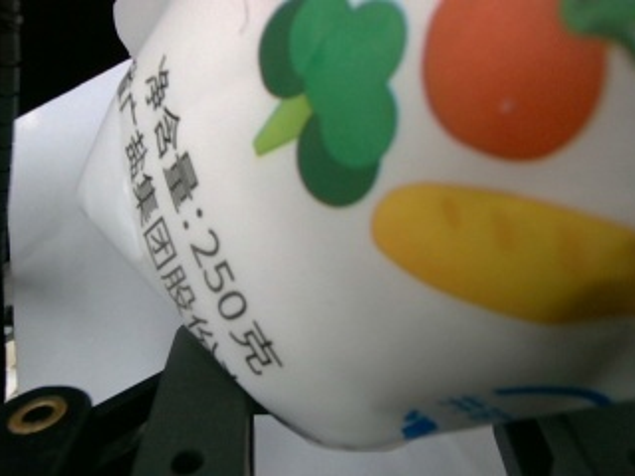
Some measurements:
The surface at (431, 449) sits 11.9 centimeters from the camera.
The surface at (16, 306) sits 20.5 centimeters from the camera.
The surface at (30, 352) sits 18.4 centimeters from the camera.
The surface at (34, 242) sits 23.1 centimeters from the camera.
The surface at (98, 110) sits 30.6 centimeters from the camera.
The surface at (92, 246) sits 21.4 centimeters from the camera.
